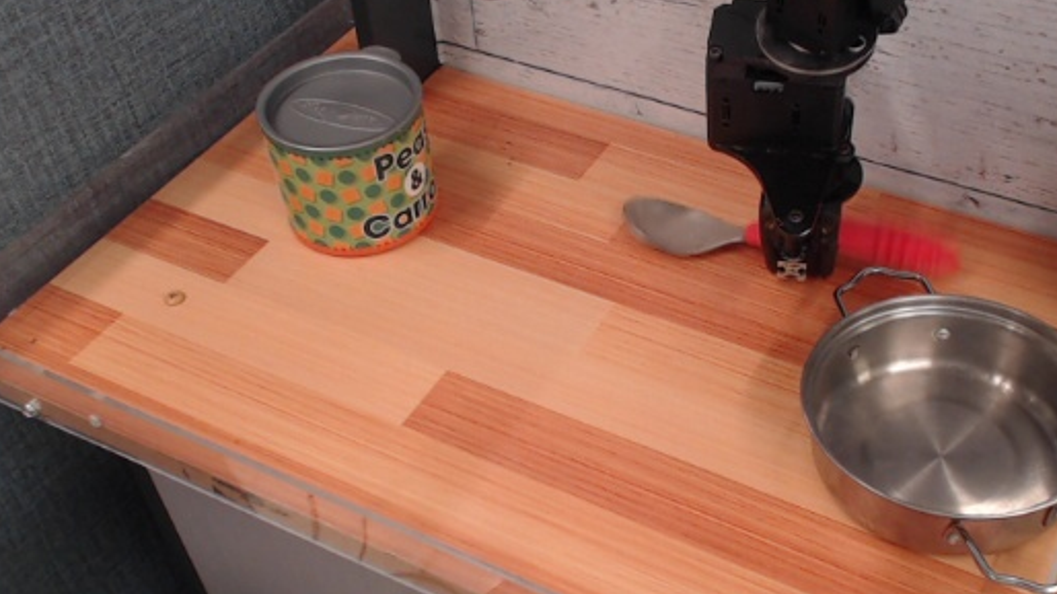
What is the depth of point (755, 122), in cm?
43.7
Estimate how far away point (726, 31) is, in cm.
41.9
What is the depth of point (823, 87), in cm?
41.8
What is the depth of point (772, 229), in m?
0.455
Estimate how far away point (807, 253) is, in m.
0.442
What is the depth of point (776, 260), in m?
0.485
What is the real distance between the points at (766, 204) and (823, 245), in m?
0.027
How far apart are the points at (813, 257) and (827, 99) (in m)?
0.077
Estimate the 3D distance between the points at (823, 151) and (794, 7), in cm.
6.1
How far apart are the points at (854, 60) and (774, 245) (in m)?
0.082
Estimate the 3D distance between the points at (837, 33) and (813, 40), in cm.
1.0
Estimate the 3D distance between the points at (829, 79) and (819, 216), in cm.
5.6
